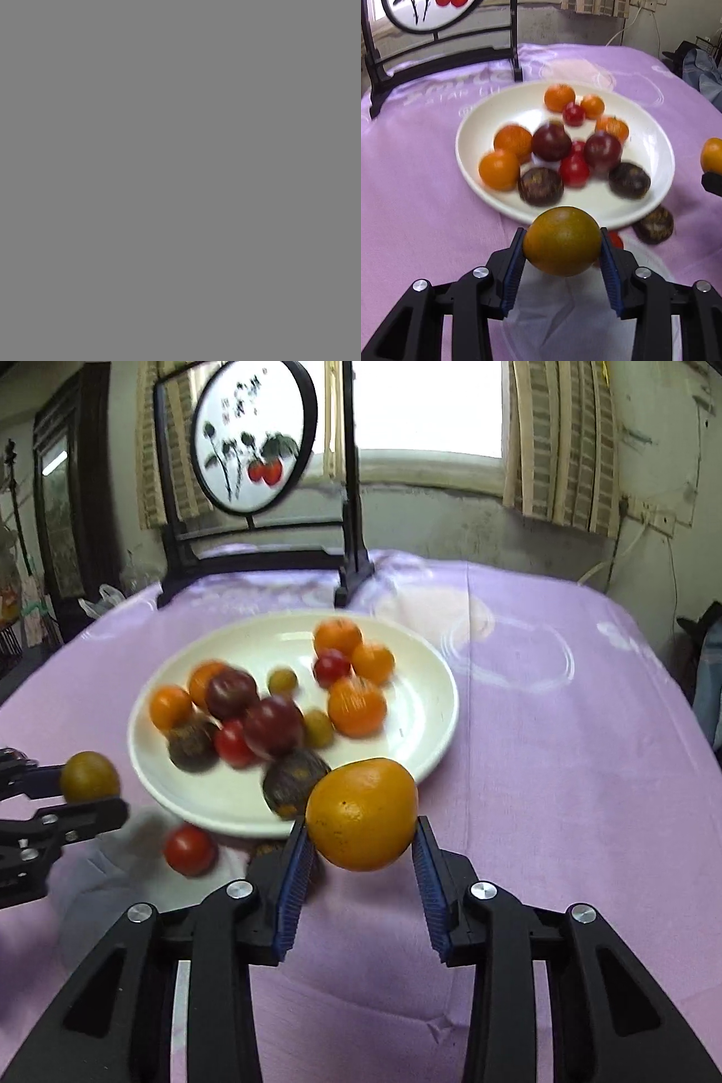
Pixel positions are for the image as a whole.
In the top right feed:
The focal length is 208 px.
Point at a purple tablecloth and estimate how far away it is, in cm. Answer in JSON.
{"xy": [395, 196], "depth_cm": 18.9}
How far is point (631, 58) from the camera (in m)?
0.485
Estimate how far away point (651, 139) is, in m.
0.258
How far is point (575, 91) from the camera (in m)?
0.310
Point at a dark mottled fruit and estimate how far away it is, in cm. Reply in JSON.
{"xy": [654, 225], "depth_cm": 17.4}
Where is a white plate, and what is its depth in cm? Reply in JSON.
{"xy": [652, 149], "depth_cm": 25.0}
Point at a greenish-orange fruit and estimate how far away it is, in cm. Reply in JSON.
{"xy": [563, 241], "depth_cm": 9.4}
